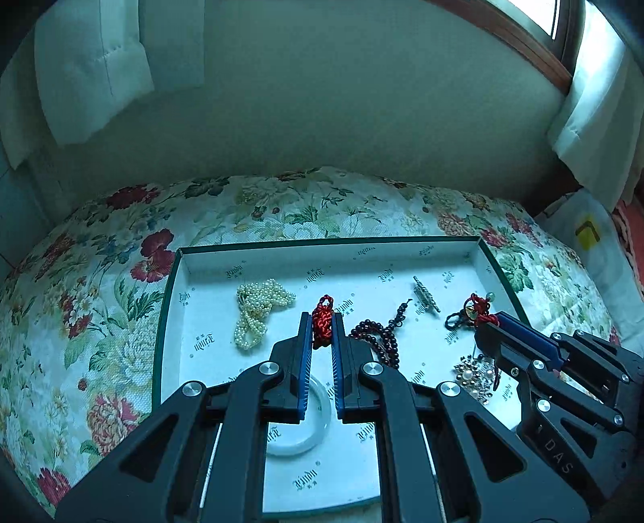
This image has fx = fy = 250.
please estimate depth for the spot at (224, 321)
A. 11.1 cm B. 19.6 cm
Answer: B.
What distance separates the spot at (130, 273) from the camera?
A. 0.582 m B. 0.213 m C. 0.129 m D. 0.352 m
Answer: B.
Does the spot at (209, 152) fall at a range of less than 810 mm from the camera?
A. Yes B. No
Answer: A.
